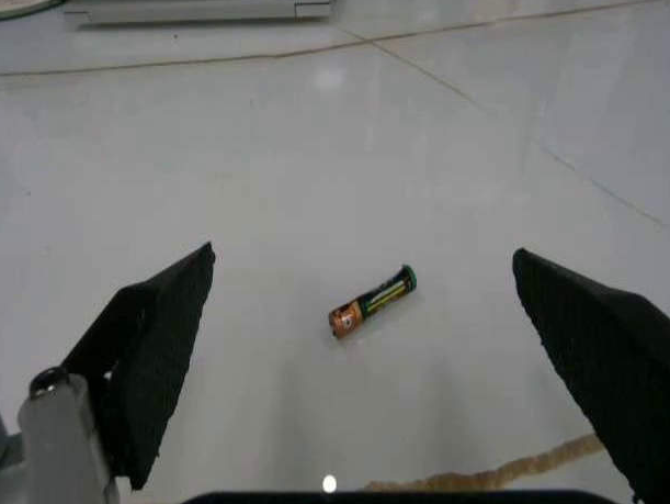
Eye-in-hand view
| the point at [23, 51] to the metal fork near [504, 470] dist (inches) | no metal fork visible |
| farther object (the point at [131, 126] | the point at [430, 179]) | point at [131, 126] |
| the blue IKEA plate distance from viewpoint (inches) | not in this picture |
